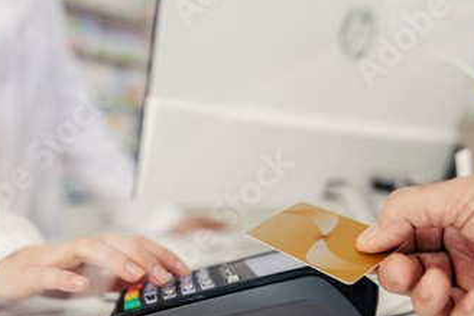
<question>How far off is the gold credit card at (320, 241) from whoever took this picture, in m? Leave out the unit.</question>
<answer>0.375</answer>
